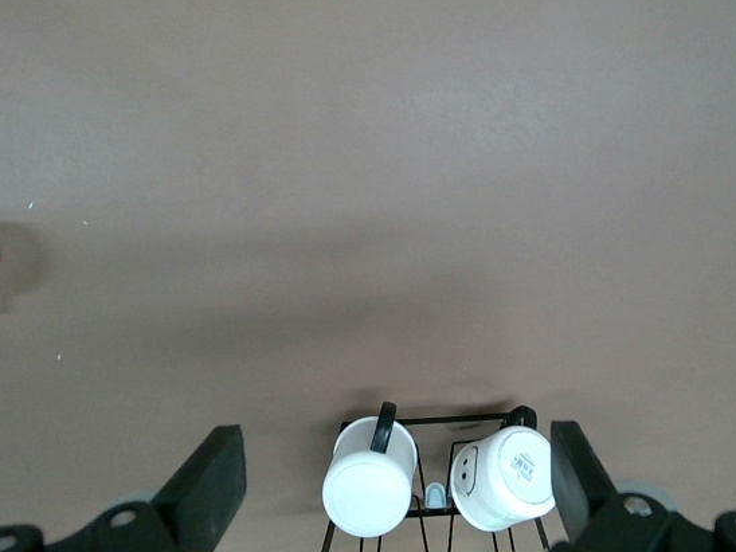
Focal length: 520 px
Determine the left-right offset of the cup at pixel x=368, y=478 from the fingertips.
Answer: left 1.9 inches
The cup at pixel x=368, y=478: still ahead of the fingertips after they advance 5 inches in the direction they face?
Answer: yes
